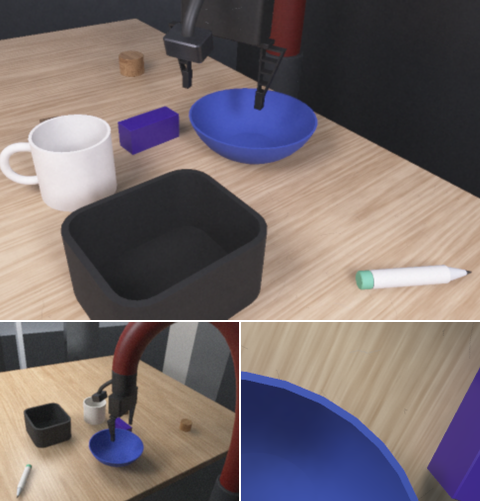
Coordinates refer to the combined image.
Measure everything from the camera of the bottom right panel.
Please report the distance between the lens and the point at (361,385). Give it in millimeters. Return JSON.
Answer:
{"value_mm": 163}
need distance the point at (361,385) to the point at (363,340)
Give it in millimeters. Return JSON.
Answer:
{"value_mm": 24}
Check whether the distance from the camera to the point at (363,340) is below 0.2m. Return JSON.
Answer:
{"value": true}
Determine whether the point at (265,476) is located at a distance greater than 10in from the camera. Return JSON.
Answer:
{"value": false}
